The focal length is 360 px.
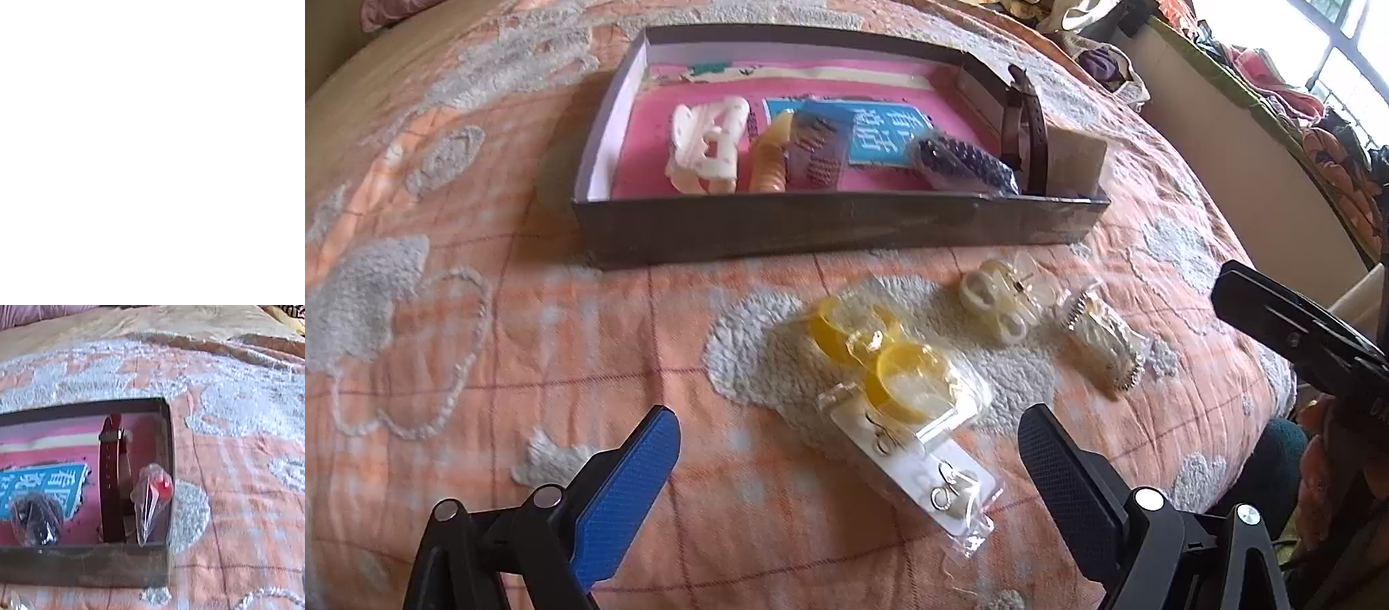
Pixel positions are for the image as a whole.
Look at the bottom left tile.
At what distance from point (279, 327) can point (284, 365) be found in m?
0.42

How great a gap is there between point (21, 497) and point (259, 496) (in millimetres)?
193

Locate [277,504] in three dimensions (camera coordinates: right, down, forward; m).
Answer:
(0.103, 0.033, 0.276)

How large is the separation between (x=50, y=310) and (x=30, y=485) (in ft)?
4.34

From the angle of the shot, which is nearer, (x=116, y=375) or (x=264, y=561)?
(x=264, y=561)

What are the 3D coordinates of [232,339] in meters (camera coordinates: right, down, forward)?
(0.197, -0.280, 0.795)

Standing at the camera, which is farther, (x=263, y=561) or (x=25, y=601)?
(x=263, y=561)

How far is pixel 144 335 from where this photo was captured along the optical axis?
79.3cm

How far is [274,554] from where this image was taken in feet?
0.77

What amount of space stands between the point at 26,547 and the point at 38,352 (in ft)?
2.49

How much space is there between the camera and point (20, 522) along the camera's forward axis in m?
0.25

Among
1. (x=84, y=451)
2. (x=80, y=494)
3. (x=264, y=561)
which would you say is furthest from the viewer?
(x=84, y=451)

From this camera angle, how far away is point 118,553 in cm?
20.3

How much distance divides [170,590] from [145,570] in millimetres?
24

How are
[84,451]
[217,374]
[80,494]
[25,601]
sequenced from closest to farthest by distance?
[25,601], [80,494], [84,451], [217,374]

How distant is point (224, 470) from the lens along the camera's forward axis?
0.32 metres

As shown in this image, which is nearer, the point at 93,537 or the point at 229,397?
the point at 93,537

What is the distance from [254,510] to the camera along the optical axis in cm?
27.2

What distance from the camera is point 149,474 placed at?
21.5 cm

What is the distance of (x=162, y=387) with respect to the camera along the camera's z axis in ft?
1.75

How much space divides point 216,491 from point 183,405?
196 mm

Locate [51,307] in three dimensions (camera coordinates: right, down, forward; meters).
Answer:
(-0.394, -0.674, 1.416)

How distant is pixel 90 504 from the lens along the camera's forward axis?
293mm
